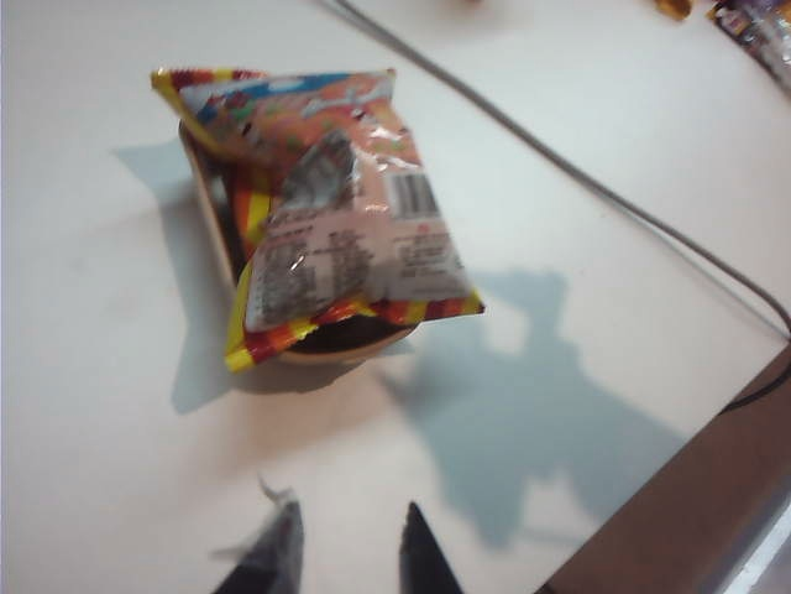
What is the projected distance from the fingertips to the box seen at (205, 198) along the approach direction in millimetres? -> around 231 mm
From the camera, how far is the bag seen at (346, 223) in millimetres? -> around 261 mm
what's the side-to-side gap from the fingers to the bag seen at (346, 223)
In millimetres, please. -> left by 20 mm
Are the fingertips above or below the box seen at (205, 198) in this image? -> below
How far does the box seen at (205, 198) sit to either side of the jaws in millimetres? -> left by 103 mm
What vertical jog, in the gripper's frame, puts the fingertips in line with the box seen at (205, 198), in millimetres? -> down by 22 mm
